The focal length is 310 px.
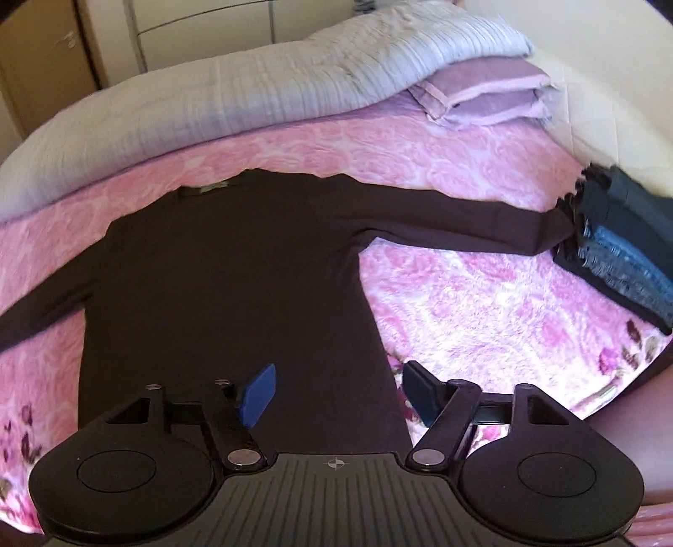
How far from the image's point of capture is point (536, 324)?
403mm

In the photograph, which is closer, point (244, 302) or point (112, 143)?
point (244, 302)

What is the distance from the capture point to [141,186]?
0.571 m

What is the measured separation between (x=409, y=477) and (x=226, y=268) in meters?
0.436

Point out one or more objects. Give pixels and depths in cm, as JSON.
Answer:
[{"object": "grey-white quilt", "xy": [202, 97], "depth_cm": 61.2}, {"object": "folded lilac blanket", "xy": [483, 95], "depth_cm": 65.0}]

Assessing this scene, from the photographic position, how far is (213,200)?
52.6 cm

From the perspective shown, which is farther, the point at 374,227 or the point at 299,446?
the point at 374,227

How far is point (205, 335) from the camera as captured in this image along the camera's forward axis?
0.381 meters

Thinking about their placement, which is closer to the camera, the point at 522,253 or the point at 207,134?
the point at 522,253

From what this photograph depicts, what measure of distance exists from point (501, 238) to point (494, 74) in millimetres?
518

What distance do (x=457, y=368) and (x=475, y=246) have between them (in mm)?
213

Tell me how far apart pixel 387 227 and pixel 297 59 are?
598 mm

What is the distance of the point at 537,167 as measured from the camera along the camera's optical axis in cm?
64.1

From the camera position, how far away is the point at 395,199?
52.7 cm

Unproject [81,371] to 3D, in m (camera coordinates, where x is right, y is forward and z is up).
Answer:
(-0.392, 0.339, -0.121)

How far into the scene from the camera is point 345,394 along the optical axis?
34.6 cm

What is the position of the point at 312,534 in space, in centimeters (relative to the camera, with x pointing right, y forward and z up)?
(-0.5, 3.8, -3.8)

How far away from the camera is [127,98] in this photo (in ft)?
2.005
